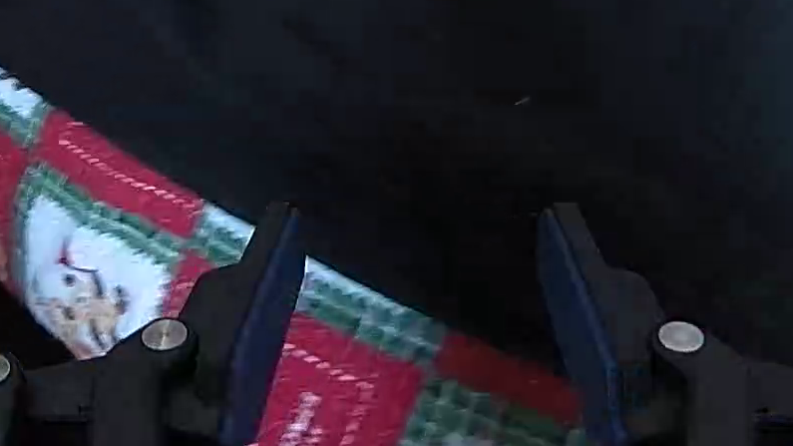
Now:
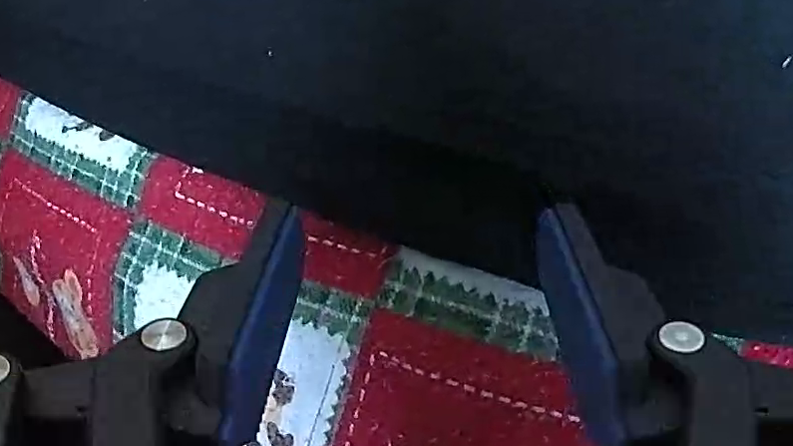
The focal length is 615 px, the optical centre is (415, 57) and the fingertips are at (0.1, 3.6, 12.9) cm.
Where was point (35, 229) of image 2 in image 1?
out of view
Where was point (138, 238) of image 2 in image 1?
[33, 173]
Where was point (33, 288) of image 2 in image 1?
out of view
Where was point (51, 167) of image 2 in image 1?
out of view
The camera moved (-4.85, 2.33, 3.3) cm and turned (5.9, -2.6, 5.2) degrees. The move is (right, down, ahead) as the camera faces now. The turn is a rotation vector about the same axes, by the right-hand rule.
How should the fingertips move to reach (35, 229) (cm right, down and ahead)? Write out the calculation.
Match in image 1: out of view, so can't triangulate
Depth by eye ≈ 19.2 cm
Right of the camera ≈ -14.3 cm
Down from the camera ≈ 6.5 cm
Offset = (right, down, depth) - fingertips = (-14.3, 6.5, 19.2) - (0.1, 3.6, 12.9) = (-14.4, 2.9, 6.3) cm
Between the fingers? no
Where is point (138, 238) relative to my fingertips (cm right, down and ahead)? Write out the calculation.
Match in image 1: (33, 173)
Lens distortion: too large to triangulate
Depth by eye ≈ 17.1 cm
Right of the camera ≈ -8.6 cm
Down from the camera ≈ 5.6 cm
Offset = (right, down, depth) - fingertips = (-8.6, 5.6, 17.1) - (0.1, 3.6, 12.9) = (-8.7, 2.0, 4.2) cm
Between the fingers? no
